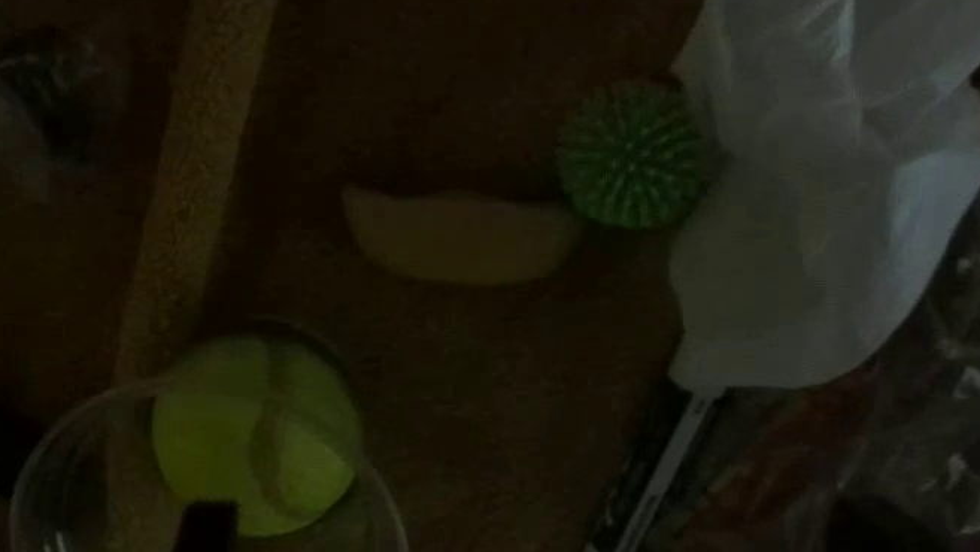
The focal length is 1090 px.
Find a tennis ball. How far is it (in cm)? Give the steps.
Pixel: (255, 416)
Edges: (151, 436), (358, 436)
Size in the image = 358 - 151 = 207 px
True size ≈ 5.9 cm
Distance from the camera = focal length * true size / size in the image = 1090 * 5.9 / 207 = 31.1 cm
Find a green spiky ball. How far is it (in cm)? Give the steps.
Pixel: (633, 151)
Edges: (594, 94), (668, 225)
Size in the image = sqrt((668 - 594)^2 + (225 - 94)^2) = 150 px
True size ≈ 3.9 cm
Distance from the camera = focal length * true size / size in the image = 1090 * 3.9 / 150 = 28.3 cm
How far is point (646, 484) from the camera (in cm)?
34.1
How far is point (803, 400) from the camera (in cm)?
31.0
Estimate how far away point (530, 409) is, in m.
0.34
